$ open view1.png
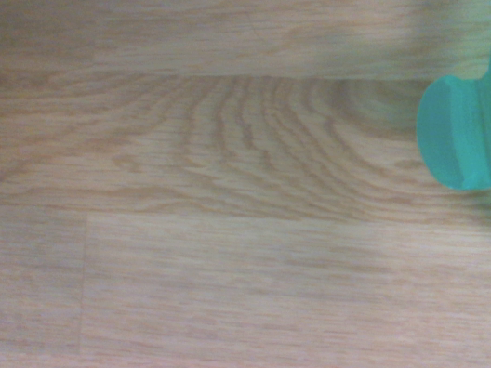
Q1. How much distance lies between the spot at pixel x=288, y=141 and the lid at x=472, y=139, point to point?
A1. 59 mm

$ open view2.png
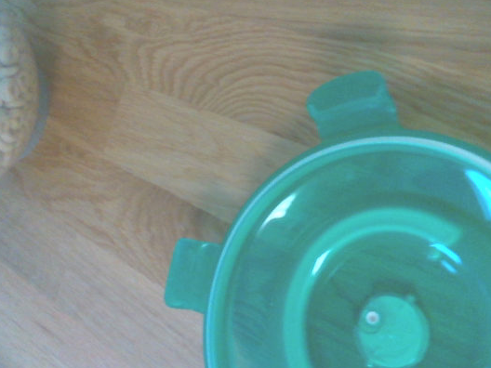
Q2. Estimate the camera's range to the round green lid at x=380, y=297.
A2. 236 mm

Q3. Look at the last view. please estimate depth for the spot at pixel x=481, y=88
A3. 225 mm

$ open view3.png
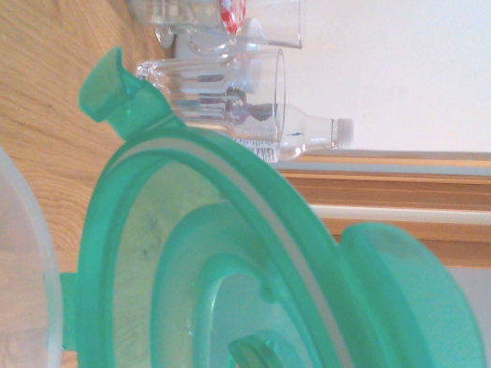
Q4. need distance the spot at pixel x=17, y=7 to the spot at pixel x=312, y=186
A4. 1997 mm

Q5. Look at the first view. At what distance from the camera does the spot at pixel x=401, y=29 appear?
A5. 198 mm

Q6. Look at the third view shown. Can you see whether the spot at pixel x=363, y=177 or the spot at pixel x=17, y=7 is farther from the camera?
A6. The spot at pixel x=363, y=177

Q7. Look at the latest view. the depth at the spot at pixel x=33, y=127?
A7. 361 mm

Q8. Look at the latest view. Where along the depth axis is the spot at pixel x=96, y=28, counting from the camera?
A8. 446 mm

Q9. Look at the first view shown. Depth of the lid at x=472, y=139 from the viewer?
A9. 174 mm

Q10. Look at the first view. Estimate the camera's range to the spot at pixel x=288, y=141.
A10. 196 mm

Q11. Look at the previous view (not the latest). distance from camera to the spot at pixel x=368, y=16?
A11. 255 mm

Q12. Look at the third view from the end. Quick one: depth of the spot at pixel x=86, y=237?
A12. 197 mm

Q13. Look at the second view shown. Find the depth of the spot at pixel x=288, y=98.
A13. 275 mm

